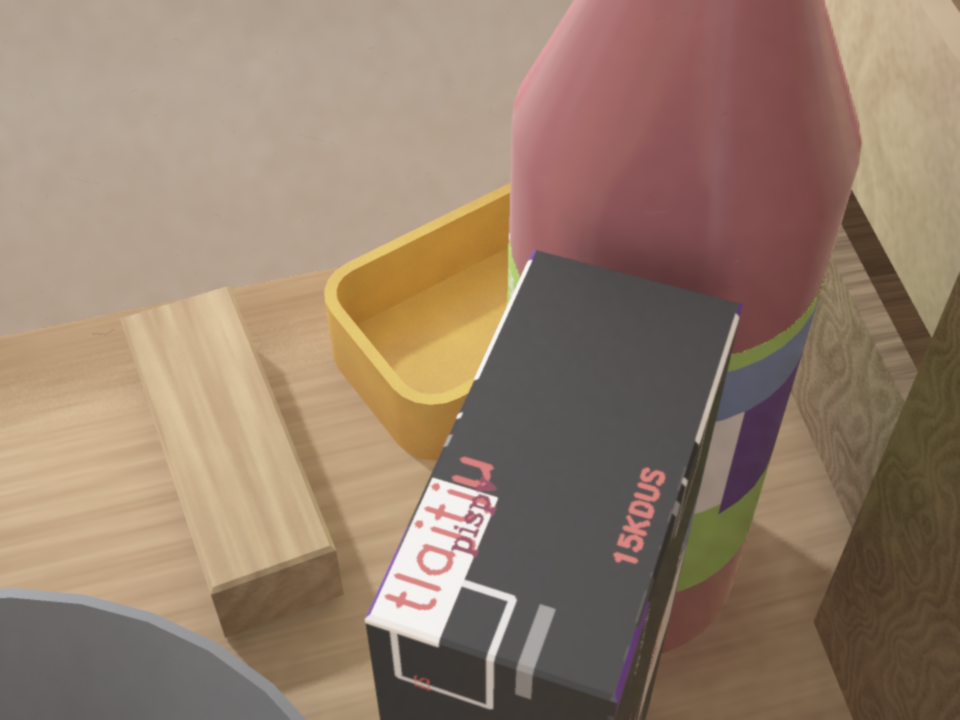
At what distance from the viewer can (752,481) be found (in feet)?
1.179

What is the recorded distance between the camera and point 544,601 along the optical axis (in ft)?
0.712

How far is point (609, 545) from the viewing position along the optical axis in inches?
8.80

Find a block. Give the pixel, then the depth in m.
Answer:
[232, 462], 0.425 m

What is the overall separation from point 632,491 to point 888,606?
164 millimetres

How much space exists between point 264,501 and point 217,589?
0.105 ft

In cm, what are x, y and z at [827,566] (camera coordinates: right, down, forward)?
(11.3, 6.7, 43.7)

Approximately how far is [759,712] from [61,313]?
1.551ft

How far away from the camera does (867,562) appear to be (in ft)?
1.223

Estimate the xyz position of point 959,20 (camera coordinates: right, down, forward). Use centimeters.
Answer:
(11.7, -8.3, 32.7)

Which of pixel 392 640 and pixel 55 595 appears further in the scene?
pixel 55 595

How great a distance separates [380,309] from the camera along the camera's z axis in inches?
19.61

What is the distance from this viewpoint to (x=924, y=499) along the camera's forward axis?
0.330 meters

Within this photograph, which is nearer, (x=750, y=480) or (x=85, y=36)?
(x=750, y=480)

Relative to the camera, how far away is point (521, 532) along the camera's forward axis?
225 millimetres

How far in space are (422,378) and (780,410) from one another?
170 millimetres

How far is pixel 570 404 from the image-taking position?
9.50 inches

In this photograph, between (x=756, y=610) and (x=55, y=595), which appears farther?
(x=756, y=610)
